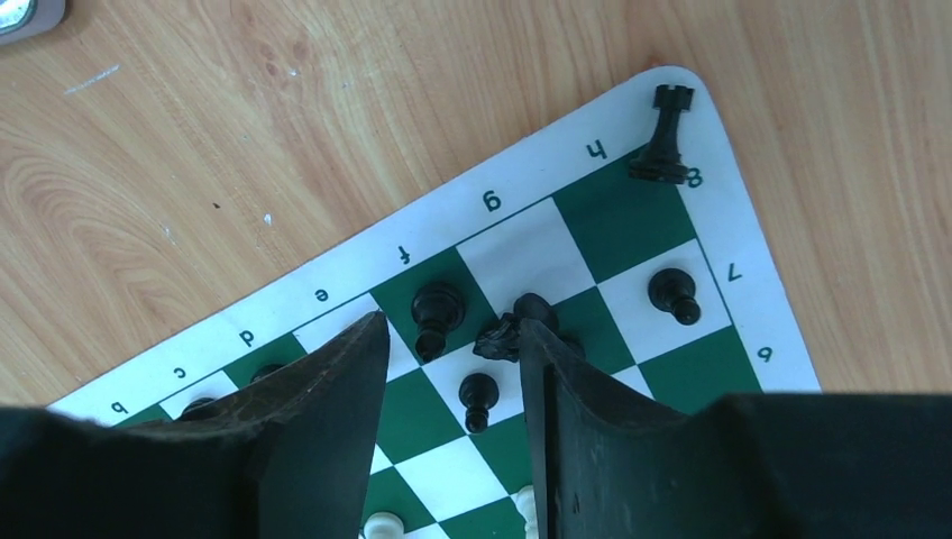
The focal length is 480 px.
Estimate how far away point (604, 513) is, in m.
0.062
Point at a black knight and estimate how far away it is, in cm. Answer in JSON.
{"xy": [505, 334], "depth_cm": 17.0}
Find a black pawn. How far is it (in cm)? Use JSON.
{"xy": [478, 399], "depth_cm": 18.3}
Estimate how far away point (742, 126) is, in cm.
15.0
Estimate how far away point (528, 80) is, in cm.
15.0
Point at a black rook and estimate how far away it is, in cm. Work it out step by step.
Position in the image: (666, 135)
Edges: (659, 181), (664, 85)
Size in the image = √((664 − 659)² + (181 − 85)²) = 96 px
Real size ≈ 2.8 cm
Distance = focal length × real size ÷ size in the image = 480 × 2.8 ÷ 96 = 14.0 cm
